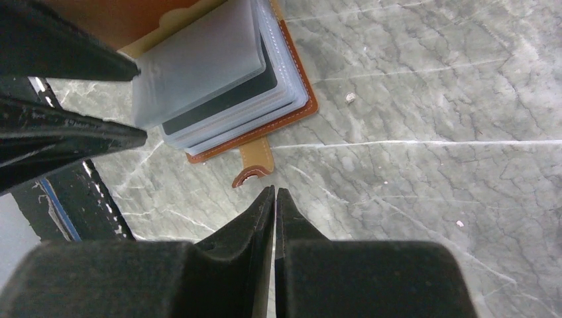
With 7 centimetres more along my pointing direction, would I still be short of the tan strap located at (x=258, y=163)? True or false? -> false
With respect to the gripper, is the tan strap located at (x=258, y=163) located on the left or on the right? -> left
